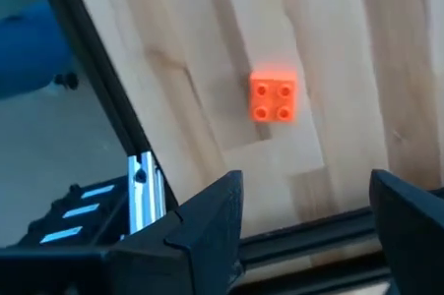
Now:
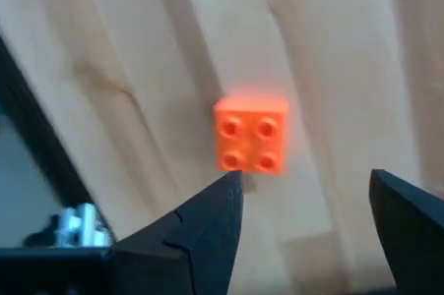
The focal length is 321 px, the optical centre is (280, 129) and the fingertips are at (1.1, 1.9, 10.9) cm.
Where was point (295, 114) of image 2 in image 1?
[301, 82]
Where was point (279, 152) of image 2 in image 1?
[292, 107]
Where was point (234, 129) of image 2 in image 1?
[264, 91]
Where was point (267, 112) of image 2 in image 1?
[285, 80]
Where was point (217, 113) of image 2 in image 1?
[251, 81]
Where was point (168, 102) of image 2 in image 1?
[213, 75]
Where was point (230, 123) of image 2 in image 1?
[261, 87]
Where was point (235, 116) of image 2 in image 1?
[264, 82]
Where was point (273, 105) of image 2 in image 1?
[288, 75]
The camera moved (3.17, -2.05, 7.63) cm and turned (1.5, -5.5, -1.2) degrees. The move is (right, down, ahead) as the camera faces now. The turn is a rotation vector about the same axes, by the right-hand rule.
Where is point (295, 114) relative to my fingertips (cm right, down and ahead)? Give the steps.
In image 1: (301, 82)
Lens distortion: small
With the camera's turn undone = (301, 82) rotated by (-1.5, 5.5, 1.2) degrees = (333, 91)
Disparity in x = 333 - 295 = 38 px
Pixels from centre = 333 - 280 = 53 px
Depth = (focal length * move right - pixels from centre * move ahead) / disparity = (321 * 3.17 - 53 * 7.63) / 38 = (1017.57 - 404.39) / 38 = 613.18 / 38 = 16.1 cm
Right of the camera = (x - centre x) * depth / focal length = (295 - 280) * 16.1 / 321 = 0.8 cm
Down from the camera = (y - centre y) * depth / focal length = (114 - 129) * 16.1 / 321 = -0.8 cm
Offset = (right, down, depth) - fingertips = (0.8, -0.8, 16.1) - (1.1, 1.9, 10.9) = (-0.3, -2.7, 5.2) cm
Is that point where the fingertips would close? no
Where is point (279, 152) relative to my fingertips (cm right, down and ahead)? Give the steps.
In image 1: (292, 107)
Lens distortion: small
With the camera's turn undone = (292, 107) rotated by (-1.5, 5.5, 1.2) degrees = (323, 116)
Disparity in x = 323 - 279 = 44 px
Pixels from centre = 323 - 280 = 43 px
Depth = (focal length * move right - pixels from centre * move ahead) / disparity = (321 * 3.17 - 43 * 7.63) / 44 = (1017.57 - 328.09) / 44 = 689.48 / 44 = 15.7 cm
Right of the camera = (x - centre x) * depth / focal length = (279 - 280) * 15.7 / 321 = 0.0 cm
Down from the camera = (y - centre y) * depth / focal length = (152 - 129) * 15.7 / 321 = 1.1 cm
Offset = (right, down, depth) - fingertips = (0.0, 1.1, 15.7) - (1.1, 1.9, 10.9) = (-1.1, -0.8, 4.8) cm
Is that point where the fingertips would close? no
